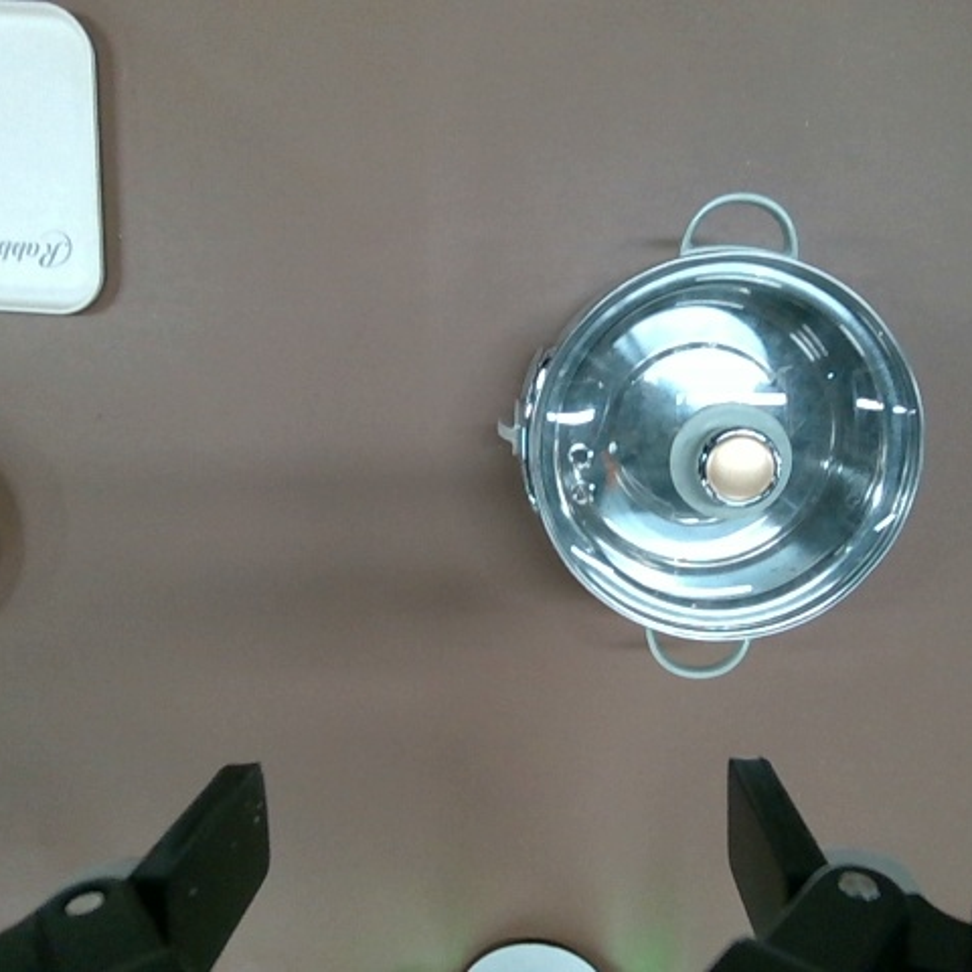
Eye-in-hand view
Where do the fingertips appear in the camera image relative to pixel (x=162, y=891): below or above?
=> above
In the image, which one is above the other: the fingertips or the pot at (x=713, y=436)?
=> the pot at (x=713, y=436)
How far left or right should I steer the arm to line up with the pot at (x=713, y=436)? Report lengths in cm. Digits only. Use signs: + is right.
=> +10.5
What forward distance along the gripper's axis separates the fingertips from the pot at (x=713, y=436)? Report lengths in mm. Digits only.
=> 280
